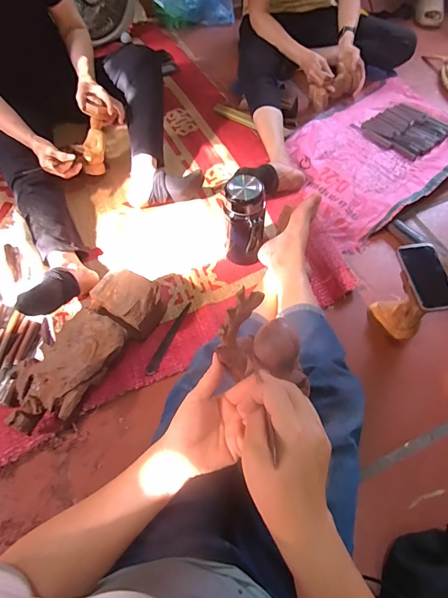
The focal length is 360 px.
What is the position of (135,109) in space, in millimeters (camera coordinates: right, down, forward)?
(-243, -521, 1058)

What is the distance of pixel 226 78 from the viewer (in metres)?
1.359

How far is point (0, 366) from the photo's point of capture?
2.649 feet

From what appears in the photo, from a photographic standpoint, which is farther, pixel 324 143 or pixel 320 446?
pixel 324 143

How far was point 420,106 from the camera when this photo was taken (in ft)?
4.056

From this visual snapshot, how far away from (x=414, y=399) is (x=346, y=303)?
0.862ft

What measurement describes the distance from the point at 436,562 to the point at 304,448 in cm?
48.0

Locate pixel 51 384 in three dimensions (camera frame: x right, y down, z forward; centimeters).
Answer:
(-32.5, 16.3, 69.7)

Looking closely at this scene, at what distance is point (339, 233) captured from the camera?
37.44 inches

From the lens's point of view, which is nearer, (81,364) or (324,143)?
(81,364)

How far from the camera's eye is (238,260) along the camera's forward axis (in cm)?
93.8

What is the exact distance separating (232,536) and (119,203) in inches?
36.27

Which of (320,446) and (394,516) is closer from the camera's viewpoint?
(320,446)

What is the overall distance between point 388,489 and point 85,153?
113.0cm

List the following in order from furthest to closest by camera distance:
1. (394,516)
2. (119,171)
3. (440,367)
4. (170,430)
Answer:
1. (119,171)
2. (440,367)
3. (394,516)
4. (170,430)

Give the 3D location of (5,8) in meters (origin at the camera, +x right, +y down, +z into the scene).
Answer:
(-0.547, -0.728, 0.997)

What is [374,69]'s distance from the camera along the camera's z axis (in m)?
1.356

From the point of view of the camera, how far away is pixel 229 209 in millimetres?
816

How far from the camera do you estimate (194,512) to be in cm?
46.1

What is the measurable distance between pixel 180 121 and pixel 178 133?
0.192ft

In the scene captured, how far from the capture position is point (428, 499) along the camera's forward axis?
626 mm

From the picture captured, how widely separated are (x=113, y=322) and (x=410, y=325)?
64.1cm

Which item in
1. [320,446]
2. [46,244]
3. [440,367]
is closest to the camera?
[320,446]
